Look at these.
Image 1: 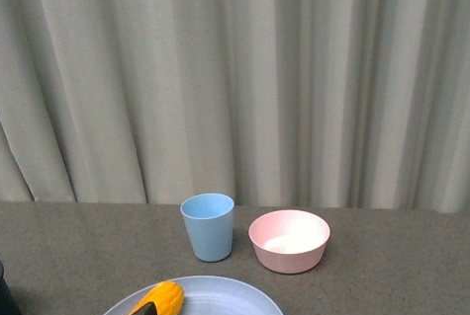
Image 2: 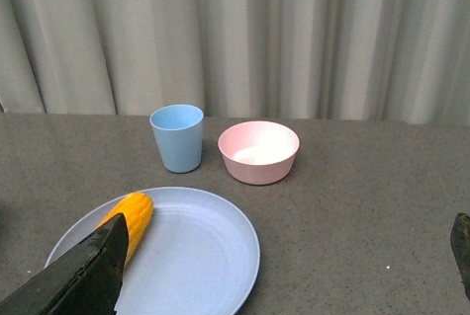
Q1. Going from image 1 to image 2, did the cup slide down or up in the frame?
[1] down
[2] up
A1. [2] up

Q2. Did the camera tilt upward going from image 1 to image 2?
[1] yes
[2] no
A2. [2] no

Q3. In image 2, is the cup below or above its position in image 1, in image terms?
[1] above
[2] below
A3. [1] above

